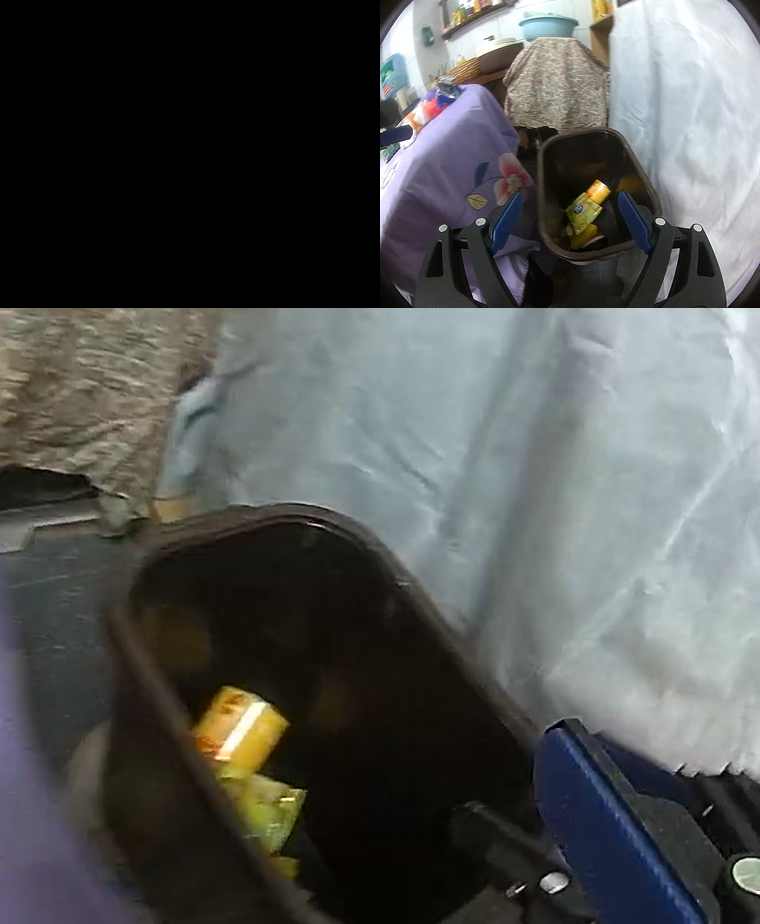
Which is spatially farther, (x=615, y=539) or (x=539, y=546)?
(x=539, y=546)

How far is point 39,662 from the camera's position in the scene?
886mm

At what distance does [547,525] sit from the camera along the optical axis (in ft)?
1.45

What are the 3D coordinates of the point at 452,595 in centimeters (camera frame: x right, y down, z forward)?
(5.6, -1.5, 54.7)

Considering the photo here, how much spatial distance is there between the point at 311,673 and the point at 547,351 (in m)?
0.33

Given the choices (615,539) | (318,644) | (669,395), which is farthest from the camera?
(318,644)

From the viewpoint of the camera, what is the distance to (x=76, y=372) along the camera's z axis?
29.68 inches

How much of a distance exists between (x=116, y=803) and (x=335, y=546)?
0.910 ft

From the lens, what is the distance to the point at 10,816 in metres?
0.14

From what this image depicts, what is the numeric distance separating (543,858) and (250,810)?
37.4 cm

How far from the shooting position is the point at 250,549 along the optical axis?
49.3 cm

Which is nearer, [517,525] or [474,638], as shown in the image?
[517,525]

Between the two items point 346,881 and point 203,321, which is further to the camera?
point 203,321

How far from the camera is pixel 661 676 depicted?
0.39m

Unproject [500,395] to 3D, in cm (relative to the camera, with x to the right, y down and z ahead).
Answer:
(8.9, -15.3, 47.8)

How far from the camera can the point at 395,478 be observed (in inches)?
21.84

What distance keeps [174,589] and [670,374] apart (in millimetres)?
350

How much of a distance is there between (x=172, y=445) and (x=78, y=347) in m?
0.23

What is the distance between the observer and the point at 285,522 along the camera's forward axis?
496mm

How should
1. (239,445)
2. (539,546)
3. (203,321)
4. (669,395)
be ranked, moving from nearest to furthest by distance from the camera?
1. (669,395)
2. (539,546)
3. (239,445)
4. (203,321)

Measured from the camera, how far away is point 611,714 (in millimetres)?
408

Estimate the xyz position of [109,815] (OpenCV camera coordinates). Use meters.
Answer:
(-0.233, 0.184, 0.578)

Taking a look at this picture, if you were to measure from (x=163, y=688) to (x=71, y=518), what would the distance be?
0.73 metres
